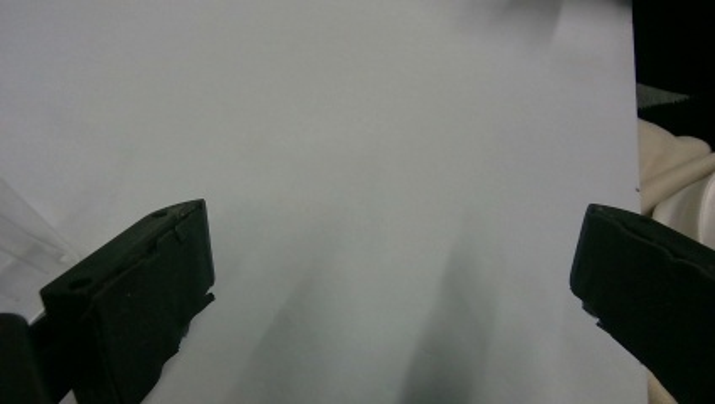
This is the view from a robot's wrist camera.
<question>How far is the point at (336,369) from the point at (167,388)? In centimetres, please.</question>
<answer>4.9</answer>
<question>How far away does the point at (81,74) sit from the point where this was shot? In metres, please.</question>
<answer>0.174</answer>
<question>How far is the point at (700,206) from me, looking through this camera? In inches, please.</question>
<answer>8.7</answer>
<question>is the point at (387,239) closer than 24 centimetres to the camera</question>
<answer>yep</answer>
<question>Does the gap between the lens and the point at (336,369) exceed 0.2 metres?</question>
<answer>nope</answer>
